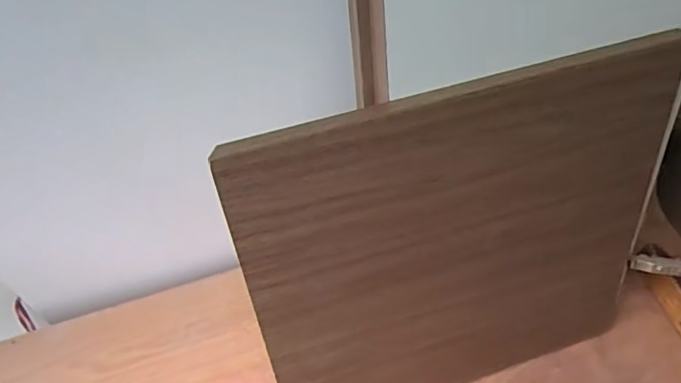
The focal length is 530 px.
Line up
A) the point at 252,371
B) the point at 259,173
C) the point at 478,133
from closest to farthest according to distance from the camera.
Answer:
1. the point at 259,173
2. the point at 478,133
3. the point at 252,371

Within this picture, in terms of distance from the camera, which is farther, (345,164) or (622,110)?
(622,110)

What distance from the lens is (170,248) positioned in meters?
0.965

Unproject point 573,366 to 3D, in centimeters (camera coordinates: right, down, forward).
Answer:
(32.6, 24.6, 73.5)

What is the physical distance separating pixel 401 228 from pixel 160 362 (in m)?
0.457

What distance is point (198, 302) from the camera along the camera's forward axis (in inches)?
32.71

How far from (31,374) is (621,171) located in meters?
0.820

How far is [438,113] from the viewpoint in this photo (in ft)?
1.578

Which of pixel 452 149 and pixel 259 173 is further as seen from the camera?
pixel 452 149

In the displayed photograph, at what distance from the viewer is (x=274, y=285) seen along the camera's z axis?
51.7 cm

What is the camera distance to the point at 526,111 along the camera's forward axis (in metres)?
0.497

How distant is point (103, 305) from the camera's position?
882 millimetres

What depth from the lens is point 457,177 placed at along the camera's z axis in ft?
1.725

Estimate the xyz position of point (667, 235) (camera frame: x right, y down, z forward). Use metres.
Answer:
(0.531, 0.072, 0.863)

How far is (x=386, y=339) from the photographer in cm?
62.3

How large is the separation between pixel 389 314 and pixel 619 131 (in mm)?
307

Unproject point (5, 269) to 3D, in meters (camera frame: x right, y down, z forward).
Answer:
(-0.482, 0.113, 0.763)

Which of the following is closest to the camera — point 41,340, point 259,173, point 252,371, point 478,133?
point 259,173

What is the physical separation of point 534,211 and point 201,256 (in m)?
0.646

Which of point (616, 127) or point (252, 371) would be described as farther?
point (252, 371)

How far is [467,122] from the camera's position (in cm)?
49.4

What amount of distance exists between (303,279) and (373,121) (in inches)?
6.94

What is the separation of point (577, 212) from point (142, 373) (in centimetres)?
62.5
